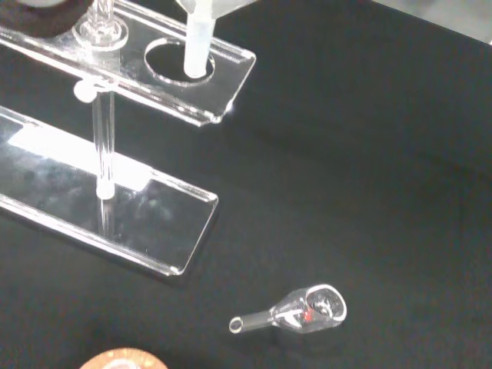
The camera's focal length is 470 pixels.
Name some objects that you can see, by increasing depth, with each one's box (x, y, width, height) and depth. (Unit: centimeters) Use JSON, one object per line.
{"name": "clear glass funnel", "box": [229, 284, 118, 50], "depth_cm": 41.0}
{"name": "clear acrylic rack", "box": [0, 0, 256, 276], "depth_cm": 44.5}

